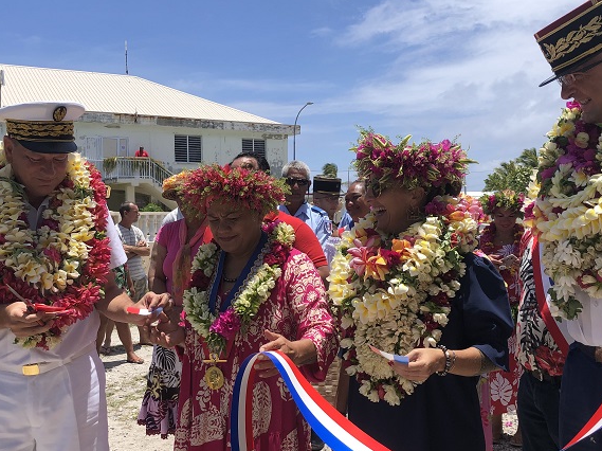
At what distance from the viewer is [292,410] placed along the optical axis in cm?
346

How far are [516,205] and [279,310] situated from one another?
3.32m

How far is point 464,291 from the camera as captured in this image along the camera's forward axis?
10.3ft

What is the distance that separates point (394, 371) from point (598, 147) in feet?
4.52

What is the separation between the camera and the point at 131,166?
33739mm

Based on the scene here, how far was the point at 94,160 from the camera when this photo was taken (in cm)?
3326

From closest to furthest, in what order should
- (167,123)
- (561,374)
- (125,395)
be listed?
(561,374), (125,395), (167,123)

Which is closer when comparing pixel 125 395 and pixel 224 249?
pixel 224 249

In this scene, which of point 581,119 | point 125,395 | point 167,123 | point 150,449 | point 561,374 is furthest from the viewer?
point 167,123

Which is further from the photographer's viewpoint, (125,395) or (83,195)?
(125,395)

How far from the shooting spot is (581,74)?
8.85 ft

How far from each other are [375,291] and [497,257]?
9.55 ft

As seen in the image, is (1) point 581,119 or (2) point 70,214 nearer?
(1) point 581,119

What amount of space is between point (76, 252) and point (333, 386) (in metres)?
3.55

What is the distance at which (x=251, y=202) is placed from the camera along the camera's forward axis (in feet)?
11.5

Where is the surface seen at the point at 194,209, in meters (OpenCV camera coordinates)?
(-0.63, -0.10, 3.72)

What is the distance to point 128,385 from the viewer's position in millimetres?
8827

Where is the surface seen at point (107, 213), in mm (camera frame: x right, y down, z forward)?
(-1198, -74, 3890)

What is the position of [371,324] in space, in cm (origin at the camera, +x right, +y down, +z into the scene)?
(36, 51, 321)

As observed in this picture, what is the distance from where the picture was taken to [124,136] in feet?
113

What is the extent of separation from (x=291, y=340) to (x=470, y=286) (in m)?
1.03

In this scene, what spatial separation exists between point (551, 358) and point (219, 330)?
1.81 m

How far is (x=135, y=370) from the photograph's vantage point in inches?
383
